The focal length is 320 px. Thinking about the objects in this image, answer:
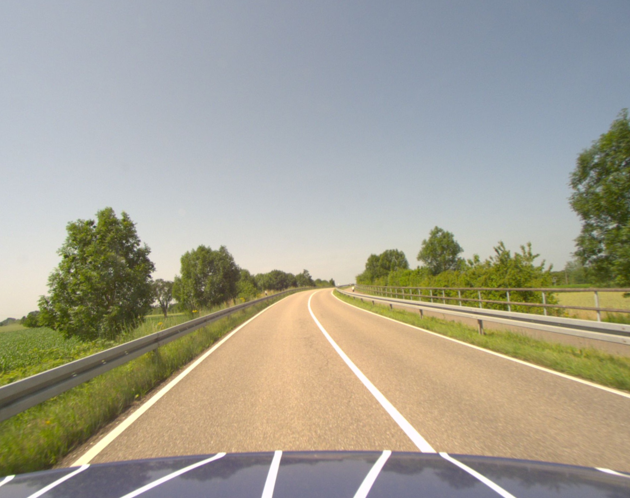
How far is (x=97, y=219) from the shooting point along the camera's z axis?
12.0 metres

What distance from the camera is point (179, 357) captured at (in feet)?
22.3

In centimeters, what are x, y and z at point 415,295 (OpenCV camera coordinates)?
(824, 402, 2790)

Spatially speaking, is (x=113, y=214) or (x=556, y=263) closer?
(x=113, y=214)

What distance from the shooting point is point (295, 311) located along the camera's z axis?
61.8 feet

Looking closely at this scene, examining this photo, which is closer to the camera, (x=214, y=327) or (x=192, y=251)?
(x=214, y=327)

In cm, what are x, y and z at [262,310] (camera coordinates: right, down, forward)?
(-378, 433, 2201)

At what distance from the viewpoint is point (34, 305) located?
10437mm

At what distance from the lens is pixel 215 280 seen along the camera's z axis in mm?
25390

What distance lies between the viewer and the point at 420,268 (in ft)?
103

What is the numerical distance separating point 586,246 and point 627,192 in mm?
1769

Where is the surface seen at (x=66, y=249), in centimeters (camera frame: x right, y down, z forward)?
(-980, -3, 1166)

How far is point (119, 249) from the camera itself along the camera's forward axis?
38.8ft

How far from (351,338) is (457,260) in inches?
736

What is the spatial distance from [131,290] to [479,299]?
51.0ft

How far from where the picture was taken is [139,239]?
1357cm

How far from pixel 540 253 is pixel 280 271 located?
56854mm

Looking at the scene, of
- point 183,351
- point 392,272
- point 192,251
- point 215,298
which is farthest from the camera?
point 392,272

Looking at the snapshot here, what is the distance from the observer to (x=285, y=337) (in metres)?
10.1

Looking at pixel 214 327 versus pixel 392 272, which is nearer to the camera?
pixel 214 327

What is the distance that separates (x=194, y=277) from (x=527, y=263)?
71.7ft

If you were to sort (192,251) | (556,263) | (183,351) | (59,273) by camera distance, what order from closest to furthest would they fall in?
(183,351) → (59,273) → (556,263) → (192,251)

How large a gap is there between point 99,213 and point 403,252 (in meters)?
33.9
